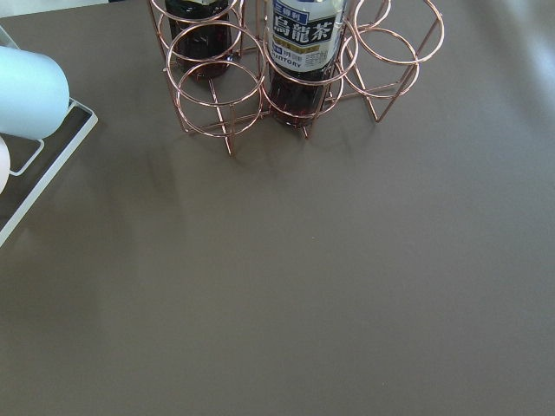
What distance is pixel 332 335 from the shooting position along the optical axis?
408 mm

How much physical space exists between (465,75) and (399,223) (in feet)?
0.715

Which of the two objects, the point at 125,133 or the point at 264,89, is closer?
the point at 264,89

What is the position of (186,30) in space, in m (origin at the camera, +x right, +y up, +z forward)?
(-0.083, 0.162, 0.363)

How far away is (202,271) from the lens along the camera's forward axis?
1.359 feet

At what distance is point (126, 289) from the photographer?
0.403m

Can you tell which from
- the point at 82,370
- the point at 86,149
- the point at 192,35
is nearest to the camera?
the point at 82,370

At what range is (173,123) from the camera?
1.496 ft

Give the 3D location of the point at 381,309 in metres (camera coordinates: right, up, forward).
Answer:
(0.107, -0.104, 0.420)

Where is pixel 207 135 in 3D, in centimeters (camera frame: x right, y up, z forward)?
(-7.8, 8.3, 45.0)

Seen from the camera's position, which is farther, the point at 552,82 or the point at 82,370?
the point at 552,82

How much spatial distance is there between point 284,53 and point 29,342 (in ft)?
1.177

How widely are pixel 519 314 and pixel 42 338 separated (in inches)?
19.18

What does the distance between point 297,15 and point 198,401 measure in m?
0.350

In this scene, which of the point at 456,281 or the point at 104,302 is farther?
the point at 456,281

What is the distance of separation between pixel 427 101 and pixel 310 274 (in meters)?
0.258

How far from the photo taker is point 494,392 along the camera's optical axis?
0.407 meters

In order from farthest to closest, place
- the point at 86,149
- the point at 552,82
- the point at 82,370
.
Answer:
the point at 552,82
the point at 86,149
the point at 82,370

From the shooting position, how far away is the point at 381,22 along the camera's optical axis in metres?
0.519

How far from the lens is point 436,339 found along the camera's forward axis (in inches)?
16.41

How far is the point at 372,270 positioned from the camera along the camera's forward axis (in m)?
0.430

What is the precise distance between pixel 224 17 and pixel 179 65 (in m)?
0.094

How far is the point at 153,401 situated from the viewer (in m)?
0.378
